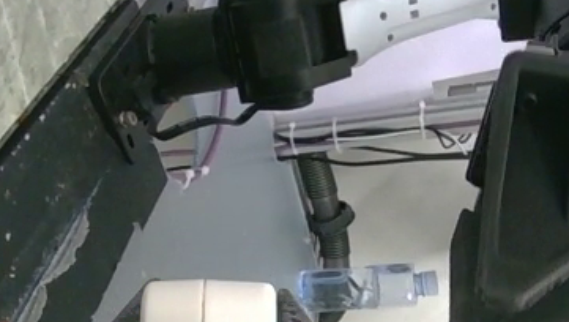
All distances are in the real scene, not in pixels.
If I drew a straight line from the point at <199, 316> to the point at <158, 319>, how long would it be? Answer in a sentence. Measured point to point, the point at <199, 316> and the point at <158, 319> are 0.006 meters apart.
How far is the point at <336, 35> from where the picture was taken? Answer in a sentence. Measured from the camera, the point at <336, 35> is 0.495 meters away.
Does the gap between the lens and the point at <385, 229> exceed 0.8 meters? Reply YES or NO. YES.
Which one is deeper in the image, the point at <199, 316> or the point at <390, 202>? Answer in a sentence. For the point at <390, 202> versus the point at <199, 316>, the deeper object is the point at <390, 202>.
